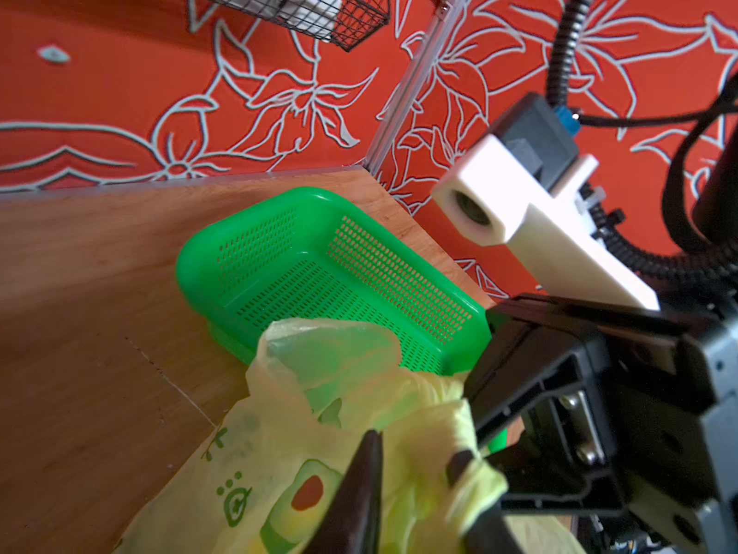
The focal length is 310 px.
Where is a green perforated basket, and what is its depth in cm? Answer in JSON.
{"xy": [300, 256], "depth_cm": 47.5}
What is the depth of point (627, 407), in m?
0.12
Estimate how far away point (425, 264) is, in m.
0.47
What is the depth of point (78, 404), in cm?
25.1
